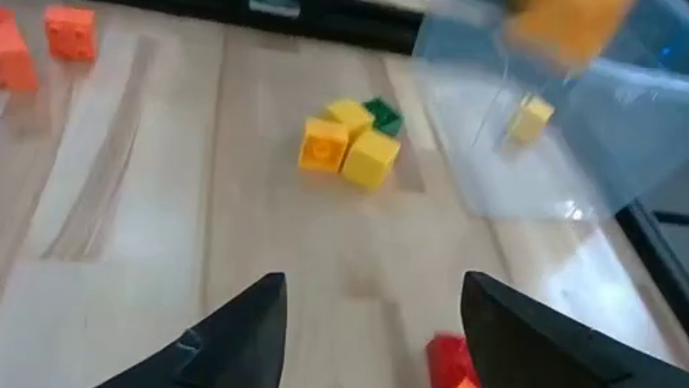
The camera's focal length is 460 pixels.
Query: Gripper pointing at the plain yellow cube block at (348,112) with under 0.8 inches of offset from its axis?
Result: Yes
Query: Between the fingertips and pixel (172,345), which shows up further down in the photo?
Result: Pixel (172,345)
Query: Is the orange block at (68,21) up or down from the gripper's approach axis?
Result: up
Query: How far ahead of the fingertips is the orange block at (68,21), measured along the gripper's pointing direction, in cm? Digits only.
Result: 27.4
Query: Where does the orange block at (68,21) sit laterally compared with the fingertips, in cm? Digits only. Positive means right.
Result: -21.5
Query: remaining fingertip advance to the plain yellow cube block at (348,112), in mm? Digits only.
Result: 269
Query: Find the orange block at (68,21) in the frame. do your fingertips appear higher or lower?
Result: Lower
